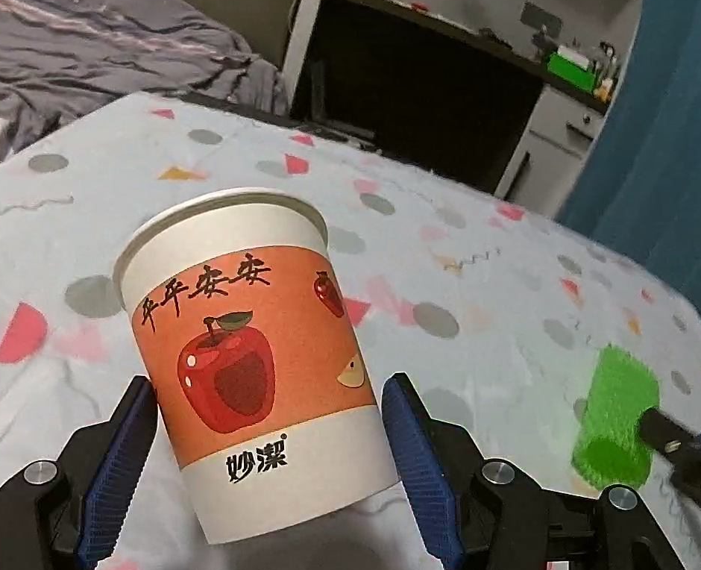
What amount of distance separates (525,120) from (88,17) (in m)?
1.316

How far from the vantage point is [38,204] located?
0.232 m

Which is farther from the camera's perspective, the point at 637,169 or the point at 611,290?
the point at 637,169

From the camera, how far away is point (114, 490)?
0.072 meters

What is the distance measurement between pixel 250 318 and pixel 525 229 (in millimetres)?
431

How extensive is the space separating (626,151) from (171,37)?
1268 mm

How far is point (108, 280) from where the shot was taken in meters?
0.210

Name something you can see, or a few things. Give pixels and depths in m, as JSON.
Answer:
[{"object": "paper cup", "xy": [254, 365], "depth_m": 0.089}]

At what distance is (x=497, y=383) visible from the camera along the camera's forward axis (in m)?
0.257

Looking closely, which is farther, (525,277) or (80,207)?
(525,277)

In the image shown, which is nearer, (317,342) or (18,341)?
(317,342)

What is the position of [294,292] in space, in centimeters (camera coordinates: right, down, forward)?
(-1.2, 0.2, 9.9)

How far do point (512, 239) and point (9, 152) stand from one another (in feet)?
2.072

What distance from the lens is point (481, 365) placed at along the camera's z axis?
10.42 inches

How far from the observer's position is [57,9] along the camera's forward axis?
37.87 inches

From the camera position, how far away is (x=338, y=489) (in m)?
0.087

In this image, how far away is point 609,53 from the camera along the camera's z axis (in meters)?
1.293

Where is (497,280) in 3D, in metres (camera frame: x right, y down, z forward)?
(0.120, -0.003, 0.354)
